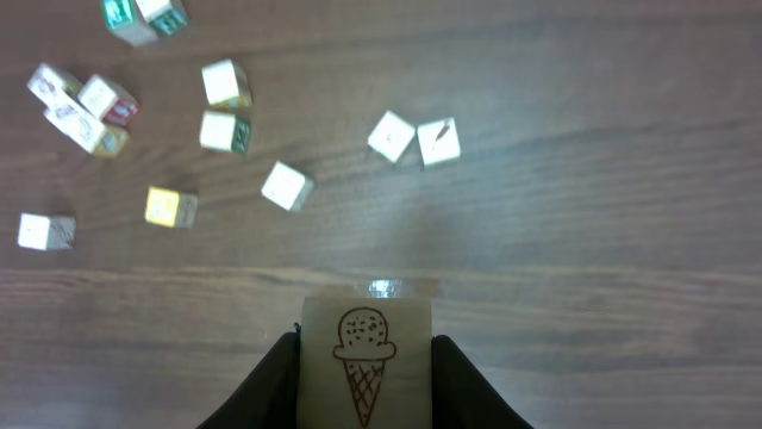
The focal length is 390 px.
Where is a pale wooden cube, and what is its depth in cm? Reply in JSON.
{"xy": [45, 231], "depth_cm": 36.2}
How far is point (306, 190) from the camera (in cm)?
34.4
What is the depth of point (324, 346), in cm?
8.2
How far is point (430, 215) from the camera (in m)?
0.345
